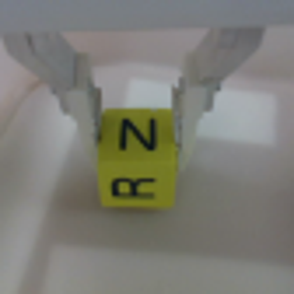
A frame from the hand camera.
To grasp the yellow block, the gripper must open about 3.6 cm.
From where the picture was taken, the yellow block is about 17.0 cm away.
